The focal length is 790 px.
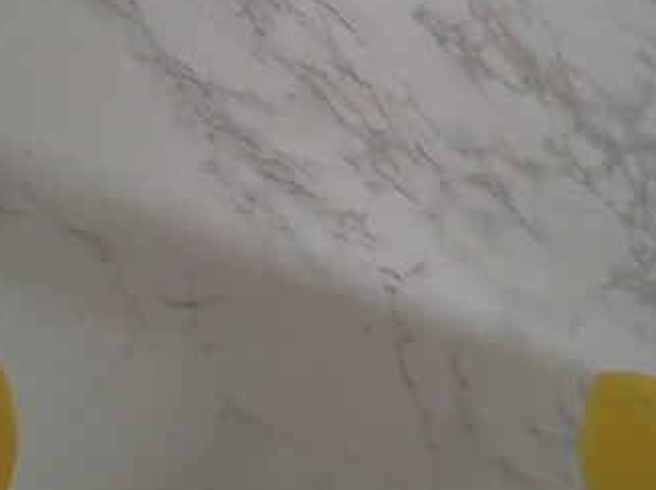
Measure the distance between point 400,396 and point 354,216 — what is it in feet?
0.257

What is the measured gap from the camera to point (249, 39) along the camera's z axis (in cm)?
32.9

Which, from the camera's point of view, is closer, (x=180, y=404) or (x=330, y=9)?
(x=180, y=404)

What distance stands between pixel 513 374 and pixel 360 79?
162mm

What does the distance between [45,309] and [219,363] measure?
0.219ft

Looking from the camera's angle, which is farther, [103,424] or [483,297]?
[483,297]

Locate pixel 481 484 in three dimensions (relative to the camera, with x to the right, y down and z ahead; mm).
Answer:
(68, 105, 366)

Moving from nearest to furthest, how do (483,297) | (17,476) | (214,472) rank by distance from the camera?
1. (17,476)
2. (214,472)
3. (483,297)

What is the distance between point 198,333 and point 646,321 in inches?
12.70

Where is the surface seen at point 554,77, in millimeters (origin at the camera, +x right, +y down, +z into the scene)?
(142, -106, 494)

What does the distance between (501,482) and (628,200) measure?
0.230m

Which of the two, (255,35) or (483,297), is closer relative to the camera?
(255,35)

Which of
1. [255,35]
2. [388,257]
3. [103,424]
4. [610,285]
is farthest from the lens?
[610,285]

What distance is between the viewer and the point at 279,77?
0.336 meters

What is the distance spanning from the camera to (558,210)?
0.460 meters

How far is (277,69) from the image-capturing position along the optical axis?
33.6 cm

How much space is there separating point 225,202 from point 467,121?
0.171 meters

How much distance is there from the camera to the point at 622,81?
55.5 cm

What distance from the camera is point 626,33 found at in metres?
0.580

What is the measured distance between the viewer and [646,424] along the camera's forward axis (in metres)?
0.083

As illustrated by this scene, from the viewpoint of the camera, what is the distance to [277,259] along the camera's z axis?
0.315 m

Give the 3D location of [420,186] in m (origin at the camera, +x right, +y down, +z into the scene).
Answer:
(0.044, -0.029, 0.383)

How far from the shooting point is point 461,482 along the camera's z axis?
35.7 centimetres
